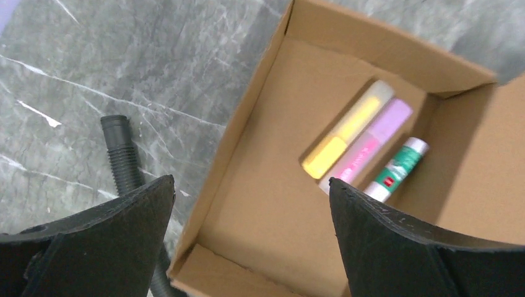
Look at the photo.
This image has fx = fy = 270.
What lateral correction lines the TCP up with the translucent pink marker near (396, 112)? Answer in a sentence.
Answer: The lateral move that lines the hand up with the translucent pink marker is 13.6 centimeters right.
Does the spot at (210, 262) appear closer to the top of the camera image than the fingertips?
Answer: No.
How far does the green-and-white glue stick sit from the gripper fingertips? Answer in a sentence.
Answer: The Euclidean distance from the gripper fingertips to the green-and-white glue stick is 17.8 centimeters.
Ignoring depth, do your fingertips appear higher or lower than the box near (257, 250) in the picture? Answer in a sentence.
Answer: The fingertips are higher in the picture.
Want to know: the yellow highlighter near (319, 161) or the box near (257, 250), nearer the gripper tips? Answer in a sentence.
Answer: Weighing the yellow highlighter against the box, the one closer to the hand is the yellow highlighter.
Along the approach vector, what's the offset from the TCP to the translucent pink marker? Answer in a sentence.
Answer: Projected onto the approach axis, the distance from the fingertips to the translucent pink marker comes to 11.2 centimeters.
